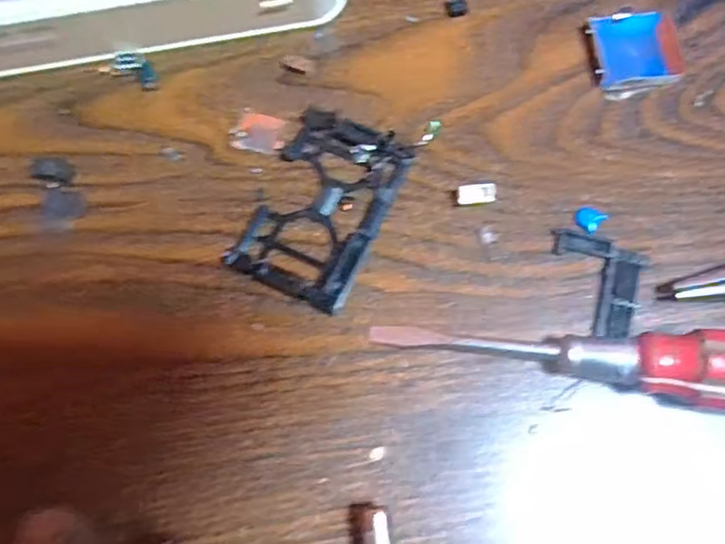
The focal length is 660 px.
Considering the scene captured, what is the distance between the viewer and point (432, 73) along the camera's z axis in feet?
0.756

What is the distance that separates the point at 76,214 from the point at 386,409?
4.69 inches

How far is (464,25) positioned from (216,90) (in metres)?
0.091

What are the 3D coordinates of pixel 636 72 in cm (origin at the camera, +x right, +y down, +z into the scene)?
(9.6, -7.0, 23.0)

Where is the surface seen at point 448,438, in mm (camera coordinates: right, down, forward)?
(26, 51, 200)

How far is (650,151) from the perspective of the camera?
0.224m

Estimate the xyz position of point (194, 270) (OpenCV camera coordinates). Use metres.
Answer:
(-0.055, 0.000, 0.213)

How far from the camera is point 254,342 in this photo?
0.682 feet

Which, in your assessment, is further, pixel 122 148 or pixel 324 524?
pixel 122 148

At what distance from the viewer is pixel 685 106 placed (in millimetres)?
228

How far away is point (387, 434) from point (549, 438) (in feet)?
0.162

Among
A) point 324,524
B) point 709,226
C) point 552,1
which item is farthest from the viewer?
point 552,1

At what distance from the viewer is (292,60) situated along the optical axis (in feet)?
0.763

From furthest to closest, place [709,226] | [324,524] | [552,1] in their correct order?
[552,1]
[709,226]
[324,524]

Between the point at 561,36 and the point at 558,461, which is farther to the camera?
the point at 561,36

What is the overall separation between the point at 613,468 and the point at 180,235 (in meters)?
0.155

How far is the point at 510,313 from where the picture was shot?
210 mm

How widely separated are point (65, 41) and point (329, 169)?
10.0 centimetres

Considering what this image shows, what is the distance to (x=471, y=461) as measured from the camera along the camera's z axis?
0.653 ft

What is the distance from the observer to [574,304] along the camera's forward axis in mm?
210

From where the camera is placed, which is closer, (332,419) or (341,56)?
(332,419)

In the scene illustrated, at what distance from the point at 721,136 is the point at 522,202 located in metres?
0.073

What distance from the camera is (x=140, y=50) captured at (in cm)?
22.8
